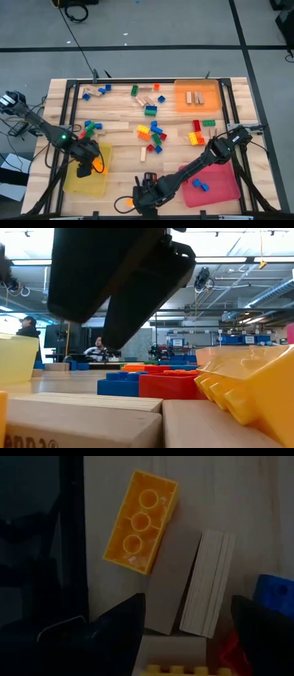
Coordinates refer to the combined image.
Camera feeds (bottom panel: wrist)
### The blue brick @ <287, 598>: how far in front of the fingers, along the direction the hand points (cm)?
1.2 cm

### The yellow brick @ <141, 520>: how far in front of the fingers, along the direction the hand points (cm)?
4.0 cm

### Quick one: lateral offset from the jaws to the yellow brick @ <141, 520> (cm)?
3.1 cm left

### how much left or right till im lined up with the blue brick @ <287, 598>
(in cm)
6.0 cm right

